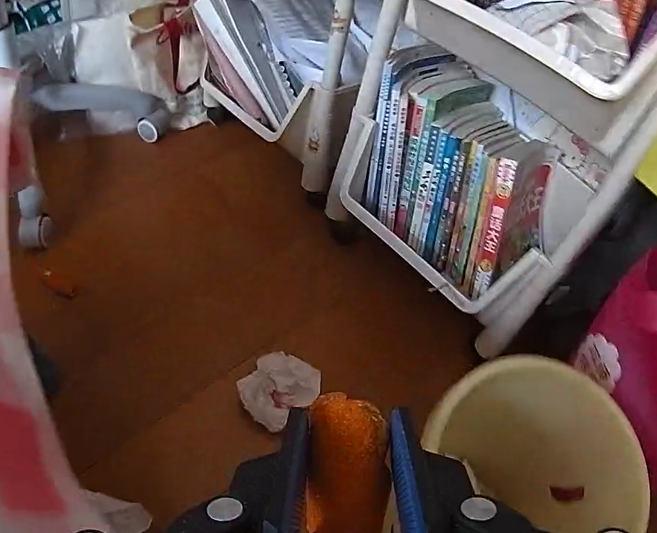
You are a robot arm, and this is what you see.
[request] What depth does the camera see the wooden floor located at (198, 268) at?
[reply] 0.647 m
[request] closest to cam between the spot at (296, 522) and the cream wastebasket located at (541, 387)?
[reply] the spot at (296, 522)
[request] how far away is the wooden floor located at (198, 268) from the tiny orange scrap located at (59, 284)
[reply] 0.212 m
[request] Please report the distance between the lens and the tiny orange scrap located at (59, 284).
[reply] 0.581 m
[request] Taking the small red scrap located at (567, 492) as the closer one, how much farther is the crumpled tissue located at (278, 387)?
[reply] 0.178 m
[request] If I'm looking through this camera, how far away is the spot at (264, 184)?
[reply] 0.776 m
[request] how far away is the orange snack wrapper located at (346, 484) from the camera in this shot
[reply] 0.105 m
